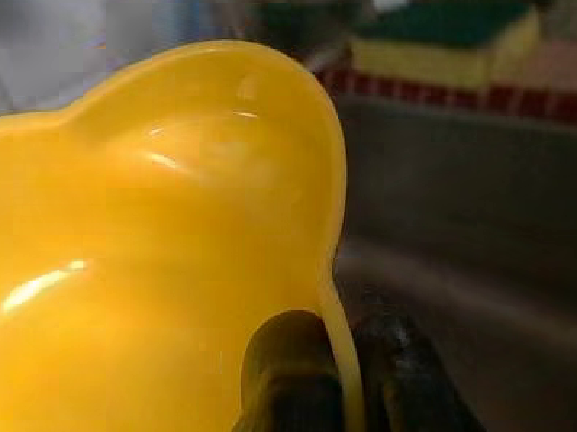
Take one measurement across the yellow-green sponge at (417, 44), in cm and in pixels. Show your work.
Real size ≈ 11.2 cm
Opposite edges: (353, 44), (535, 44)
Size in the image = 535 - 353 = 182 px
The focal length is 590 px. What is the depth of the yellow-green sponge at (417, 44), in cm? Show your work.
Distance from the camera = focal length · real size / size in the image = 590 · 11.2 / 182 = 36.3 cm
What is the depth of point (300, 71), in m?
0.105
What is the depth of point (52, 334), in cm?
14.7
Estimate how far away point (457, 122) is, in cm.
35.4
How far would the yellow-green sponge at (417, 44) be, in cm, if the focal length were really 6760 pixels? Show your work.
Distance from the camera = focal length · real size / size in the image = 6760 · 11.2 / 182 = 416.0 cm
